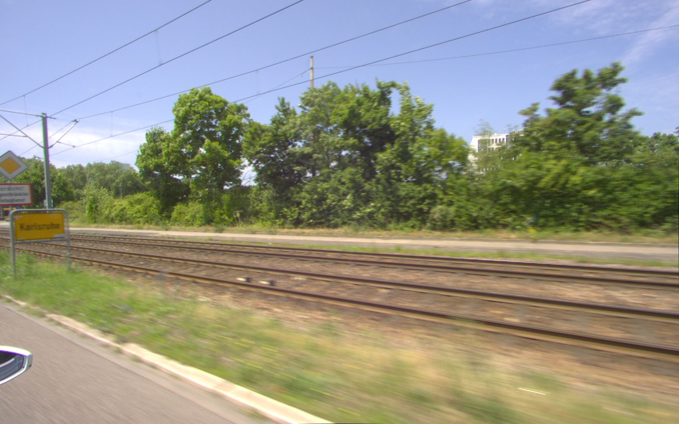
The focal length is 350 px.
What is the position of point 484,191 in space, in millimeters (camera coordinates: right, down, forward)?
(7067, -1263, 17012)

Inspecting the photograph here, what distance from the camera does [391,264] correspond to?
8928 mm

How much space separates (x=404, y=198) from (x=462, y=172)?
3395 millimetres

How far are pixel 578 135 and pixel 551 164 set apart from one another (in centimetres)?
163

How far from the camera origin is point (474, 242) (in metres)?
15.2

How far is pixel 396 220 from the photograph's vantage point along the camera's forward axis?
19474 mm

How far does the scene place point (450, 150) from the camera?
720 inches

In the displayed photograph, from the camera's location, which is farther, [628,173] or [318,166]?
[318,166]

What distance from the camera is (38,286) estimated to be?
6741mm

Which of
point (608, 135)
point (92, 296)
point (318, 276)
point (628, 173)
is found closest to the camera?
point (92, 296)

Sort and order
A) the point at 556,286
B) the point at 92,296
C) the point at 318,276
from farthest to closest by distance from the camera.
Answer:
the point at 318,276 > the point at 556,286 > the point at 92,296

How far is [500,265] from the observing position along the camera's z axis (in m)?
8.82

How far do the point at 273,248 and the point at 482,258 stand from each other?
25.0 ft

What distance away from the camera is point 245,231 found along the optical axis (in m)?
24.7

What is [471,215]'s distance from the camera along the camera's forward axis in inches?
670

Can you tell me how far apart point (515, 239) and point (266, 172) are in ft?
50.7

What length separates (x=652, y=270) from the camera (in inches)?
306

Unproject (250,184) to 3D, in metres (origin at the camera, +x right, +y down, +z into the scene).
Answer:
(-8.15, -2.94, 31.56)

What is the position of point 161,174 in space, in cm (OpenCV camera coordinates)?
(-1716, -405, 3337)

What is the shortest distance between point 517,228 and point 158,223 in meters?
32.0

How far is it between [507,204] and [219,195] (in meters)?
21.0

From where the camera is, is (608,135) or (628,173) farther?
(608,135)

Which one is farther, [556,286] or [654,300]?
[556,286]
